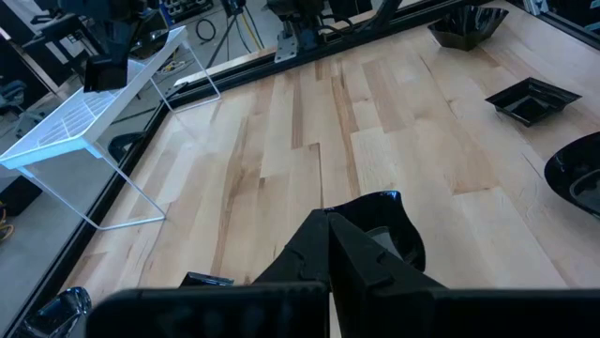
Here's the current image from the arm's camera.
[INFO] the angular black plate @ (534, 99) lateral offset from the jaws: Right by 10.2 inches
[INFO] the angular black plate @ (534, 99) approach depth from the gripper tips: 10.3 inches
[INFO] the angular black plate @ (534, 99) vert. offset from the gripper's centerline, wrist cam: Up by 0.6 inches
